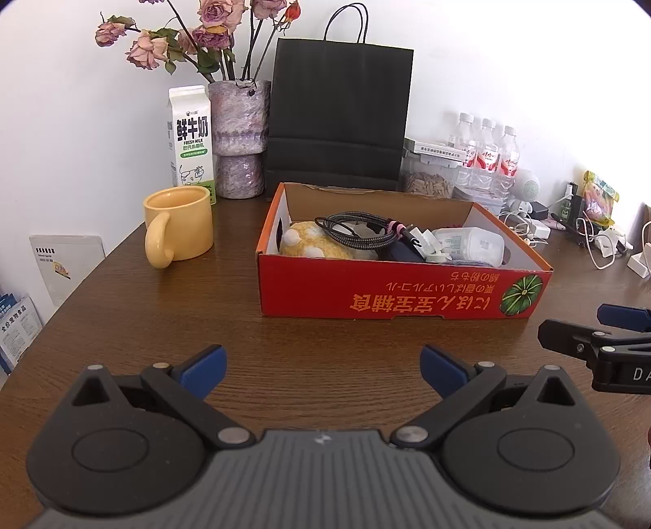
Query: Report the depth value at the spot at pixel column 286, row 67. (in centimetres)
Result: From where the picture was taken, the spot at pixel column 286, row 67 is about 45.6 centimetres away.
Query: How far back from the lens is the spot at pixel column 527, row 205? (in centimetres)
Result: The spot at pixel column 527, row 205 has a depth from the camera of 63.6 centimetres.
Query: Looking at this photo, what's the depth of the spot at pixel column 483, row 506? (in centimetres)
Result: The spot at pixel column 483, row 506 appears at a camera distance of 3.5 centimetres.
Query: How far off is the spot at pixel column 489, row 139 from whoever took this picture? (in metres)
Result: The distance from the camera to the spot at pixel column 489, row 139 is 0.578 metres.
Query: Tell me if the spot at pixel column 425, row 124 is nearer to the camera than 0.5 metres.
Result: nope
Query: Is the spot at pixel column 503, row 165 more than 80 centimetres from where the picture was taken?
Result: nope
